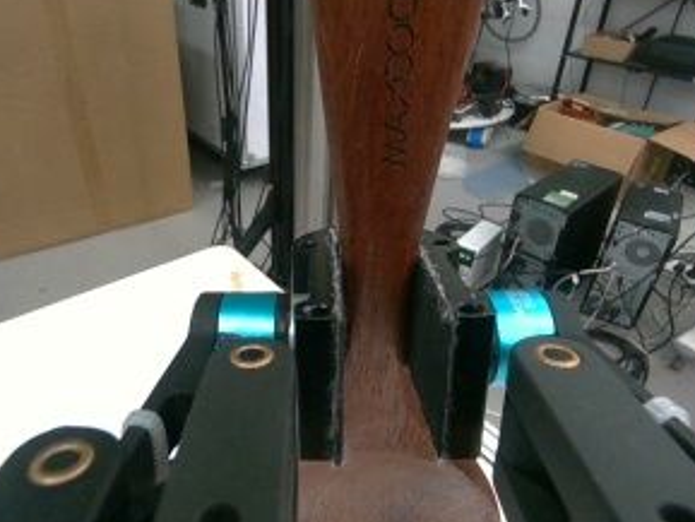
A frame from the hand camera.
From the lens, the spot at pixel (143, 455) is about 6 cm away.
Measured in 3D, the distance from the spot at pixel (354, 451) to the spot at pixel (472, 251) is 155 cm.
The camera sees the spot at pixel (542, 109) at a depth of 242 cm.
